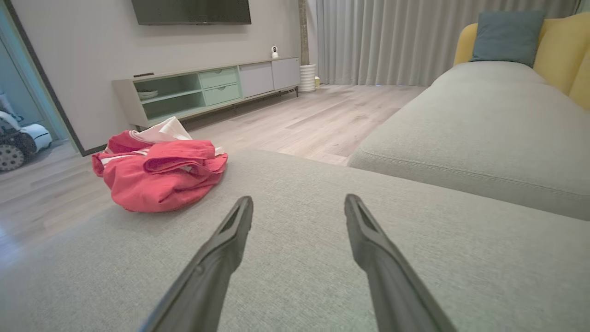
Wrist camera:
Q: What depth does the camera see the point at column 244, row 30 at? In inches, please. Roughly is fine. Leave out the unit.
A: 101
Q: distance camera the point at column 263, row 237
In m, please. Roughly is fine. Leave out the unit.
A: 0.25
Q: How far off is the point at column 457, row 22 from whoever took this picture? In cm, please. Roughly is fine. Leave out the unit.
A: 259
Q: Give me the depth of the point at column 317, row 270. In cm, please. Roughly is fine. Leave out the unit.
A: 20
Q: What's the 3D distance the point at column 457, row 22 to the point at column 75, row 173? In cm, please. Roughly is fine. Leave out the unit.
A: 402
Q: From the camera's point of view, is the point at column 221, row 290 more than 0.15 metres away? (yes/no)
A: No
